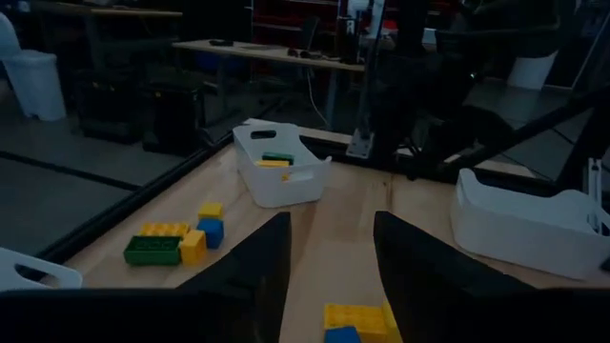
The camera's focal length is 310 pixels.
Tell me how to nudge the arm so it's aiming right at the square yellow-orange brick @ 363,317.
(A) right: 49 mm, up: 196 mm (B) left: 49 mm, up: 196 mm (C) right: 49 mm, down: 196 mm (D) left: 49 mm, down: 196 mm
(C) right: 49 mm, down: 196 mm

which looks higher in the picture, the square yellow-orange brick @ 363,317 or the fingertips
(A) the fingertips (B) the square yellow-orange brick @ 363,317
(A) the fingertips

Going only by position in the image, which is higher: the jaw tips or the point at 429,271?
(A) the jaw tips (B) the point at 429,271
(A) the jaw tips

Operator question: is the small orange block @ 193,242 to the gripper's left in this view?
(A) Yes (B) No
(A) Yes

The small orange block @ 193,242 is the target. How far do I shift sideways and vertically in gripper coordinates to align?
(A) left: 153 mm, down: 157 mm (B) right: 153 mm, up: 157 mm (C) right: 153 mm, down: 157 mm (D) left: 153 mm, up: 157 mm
(A) left: 153 mm, down: 157 mm

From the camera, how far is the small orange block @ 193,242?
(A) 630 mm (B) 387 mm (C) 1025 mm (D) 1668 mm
(B) 387 mm

